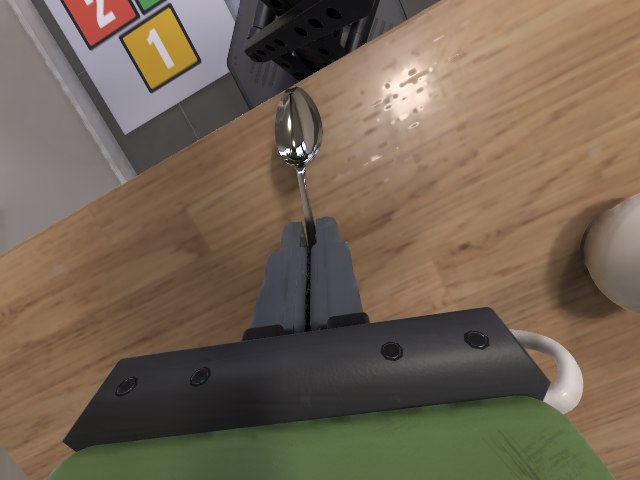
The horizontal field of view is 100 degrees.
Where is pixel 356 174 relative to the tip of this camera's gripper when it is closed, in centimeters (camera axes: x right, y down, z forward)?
(3.2, -5.1, 5.3)

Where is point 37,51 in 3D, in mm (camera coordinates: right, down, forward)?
(-990, -660, 948)

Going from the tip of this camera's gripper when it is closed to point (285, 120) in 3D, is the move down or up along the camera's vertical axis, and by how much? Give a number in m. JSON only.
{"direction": "up", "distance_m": 0.071}

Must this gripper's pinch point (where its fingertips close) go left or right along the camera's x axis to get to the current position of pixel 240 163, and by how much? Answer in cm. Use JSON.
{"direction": "left", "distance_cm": 5.8}

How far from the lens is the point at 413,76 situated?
7.57 inches

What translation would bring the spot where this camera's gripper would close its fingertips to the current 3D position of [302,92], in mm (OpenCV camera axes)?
(-6, -83, -3)

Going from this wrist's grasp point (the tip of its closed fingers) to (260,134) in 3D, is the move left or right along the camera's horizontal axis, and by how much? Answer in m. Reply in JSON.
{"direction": "left", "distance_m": 0.041}

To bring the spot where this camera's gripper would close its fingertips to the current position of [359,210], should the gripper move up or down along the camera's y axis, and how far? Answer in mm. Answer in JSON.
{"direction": "up", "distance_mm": 24}

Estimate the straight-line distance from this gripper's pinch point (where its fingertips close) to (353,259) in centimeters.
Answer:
7.5

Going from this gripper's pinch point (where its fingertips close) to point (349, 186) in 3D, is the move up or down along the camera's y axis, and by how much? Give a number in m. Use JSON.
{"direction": "up", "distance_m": 0.042}

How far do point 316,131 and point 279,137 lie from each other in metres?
0.022

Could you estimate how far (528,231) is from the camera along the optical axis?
21.0 centimetres

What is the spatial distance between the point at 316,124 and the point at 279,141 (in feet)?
0.077

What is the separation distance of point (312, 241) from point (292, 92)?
8.5cm

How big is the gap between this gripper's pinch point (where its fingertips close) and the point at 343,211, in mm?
67

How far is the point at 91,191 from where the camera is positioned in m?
0.890

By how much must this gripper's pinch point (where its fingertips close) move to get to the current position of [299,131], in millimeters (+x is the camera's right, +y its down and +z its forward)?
(-8, -64, 6)

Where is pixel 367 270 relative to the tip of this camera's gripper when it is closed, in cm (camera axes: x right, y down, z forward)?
(4.3, 2.4, 6.8)

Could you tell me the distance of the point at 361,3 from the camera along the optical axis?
1.092 ft

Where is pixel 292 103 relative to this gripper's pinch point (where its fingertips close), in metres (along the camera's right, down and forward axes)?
(-0.012, -0.080, 0.003)
